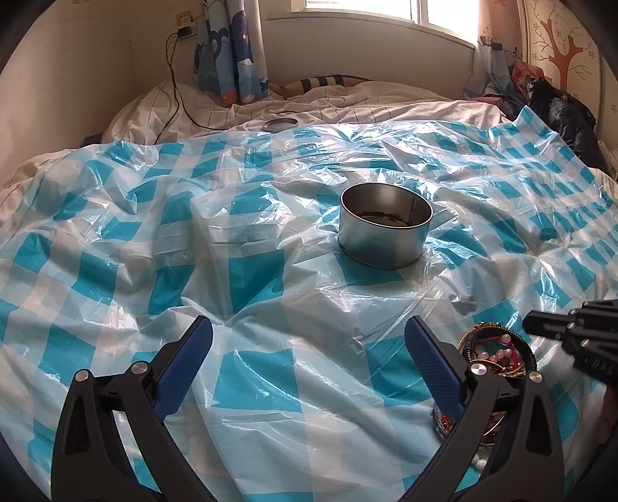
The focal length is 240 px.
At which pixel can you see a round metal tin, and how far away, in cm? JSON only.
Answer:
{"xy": [385, 228], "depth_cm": 20.1}

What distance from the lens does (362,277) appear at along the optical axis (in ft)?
0.70

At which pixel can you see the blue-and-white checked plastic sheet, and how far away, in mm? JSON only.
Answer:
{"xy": [251, 270], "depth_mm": 222}

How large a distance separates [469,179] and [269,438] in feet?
1.53

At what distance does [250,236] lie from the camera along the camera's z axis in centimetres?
23.6

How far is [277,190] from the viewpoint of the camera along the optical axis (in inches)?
12.12

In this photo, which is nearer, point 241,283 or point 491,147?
point 241,283

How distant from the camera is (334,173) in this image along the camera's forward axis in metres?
0.35

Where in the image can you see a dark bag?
(556,112)

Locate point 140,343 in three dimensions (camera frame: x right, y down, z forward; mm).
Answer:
(-162, 89, 179)

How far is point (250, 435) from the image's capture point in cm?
10.2

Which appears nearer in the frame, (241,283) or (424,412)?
(424,412)

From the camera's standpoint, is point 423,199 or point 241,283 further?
point 423,199

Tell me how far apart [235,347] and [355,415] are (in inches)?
4.02

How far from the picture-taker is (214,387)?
129mm

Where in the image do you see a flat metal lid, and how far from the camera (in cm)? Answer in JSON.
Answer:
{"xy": [279, 124], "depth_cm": 61.1}

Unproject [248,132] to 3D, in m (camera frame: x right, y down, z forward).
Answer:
(-0.155, -0.317, 0.563)

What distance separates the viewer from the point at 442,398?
6.7cm

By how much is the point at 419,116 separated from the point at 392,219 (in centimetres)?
54.5

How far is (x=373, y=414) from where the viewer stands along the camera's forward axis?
0.403 ft

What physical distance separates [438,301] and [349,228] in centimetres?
10.8

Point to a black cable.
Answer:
(174, 77)
